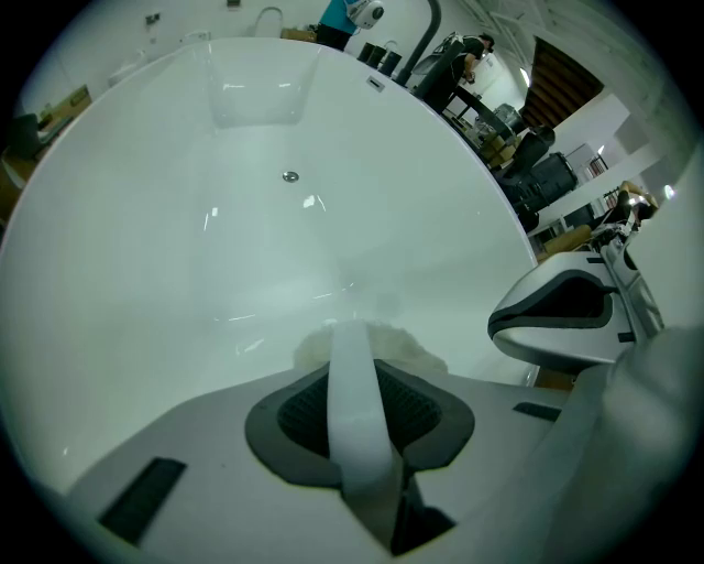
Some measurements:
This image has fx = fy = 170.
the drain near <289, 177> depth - 22.3 in
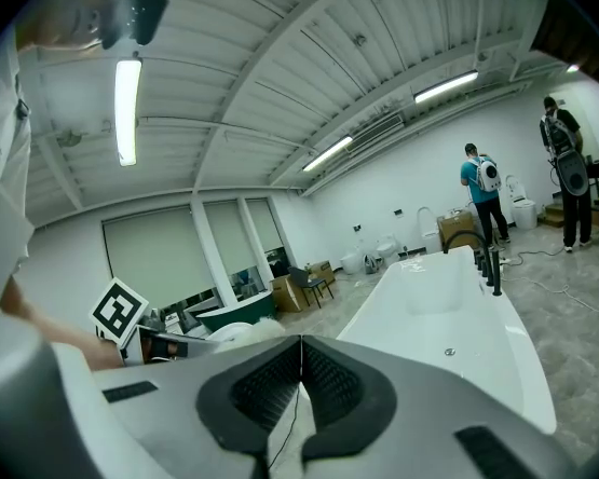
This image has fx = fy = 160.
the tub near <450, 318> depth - 32.7 in
